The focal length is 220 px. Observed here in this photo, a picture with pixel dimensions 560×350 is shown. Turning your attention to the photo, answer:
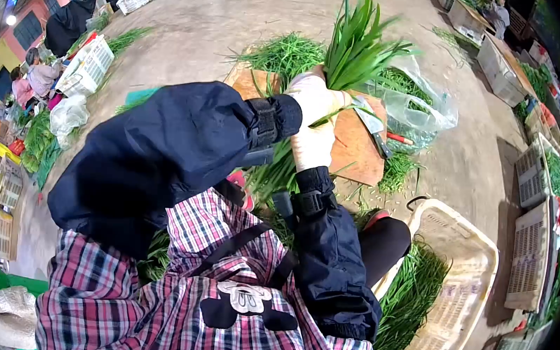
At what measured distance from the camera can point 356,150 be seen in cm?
65.0

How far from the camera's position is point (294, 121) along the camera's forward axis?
0.24m

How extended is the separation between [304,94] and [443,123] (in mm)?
659

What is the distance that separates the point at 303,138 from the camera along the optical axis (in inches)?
12.33

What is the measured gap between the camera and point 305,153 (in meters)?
0.31

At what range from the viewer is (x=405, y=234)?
0.41 meters

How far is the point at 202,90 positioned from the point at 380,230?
17.16 inches

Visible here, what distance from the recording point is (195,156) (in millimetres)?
182

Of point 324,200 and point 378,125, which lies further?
point 378,125

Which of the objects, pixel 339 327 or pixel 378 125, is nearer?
pixel 339 327

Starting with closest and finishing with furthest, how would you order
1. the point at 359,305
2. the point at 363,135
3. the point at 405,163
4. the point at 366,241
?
1. the point at 359,305
2. the point at 366,241
3. the point at 363,135
4. the point at 405,163

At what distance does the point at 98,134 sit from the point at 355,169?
62.7cm

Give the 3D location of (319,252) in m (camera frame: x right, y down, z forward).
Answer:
(0.058, 0.111, 0.289)

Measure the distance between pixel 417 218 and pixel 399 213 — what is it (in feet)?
1.27

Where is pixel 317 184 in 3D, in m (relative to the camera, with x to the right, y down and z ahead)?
(0.054, 0.014, 0.305)

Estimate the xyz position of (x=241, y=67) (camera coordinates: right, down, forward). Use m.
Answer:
(-0.235, -0.676, 1.222)

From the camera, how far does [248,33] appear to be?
1422 mm

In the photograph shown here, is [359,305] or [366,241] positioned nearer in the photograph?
[359,305]

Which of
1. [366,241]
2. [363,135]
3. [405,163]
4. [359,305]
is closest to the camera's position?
[359,305]

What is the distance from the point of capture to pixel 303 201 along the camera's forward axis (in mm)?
324

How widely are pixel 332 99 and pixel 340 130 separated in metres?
0.44

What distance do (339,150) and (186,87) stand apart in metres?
0.55

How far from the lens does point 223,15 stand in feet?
5.13
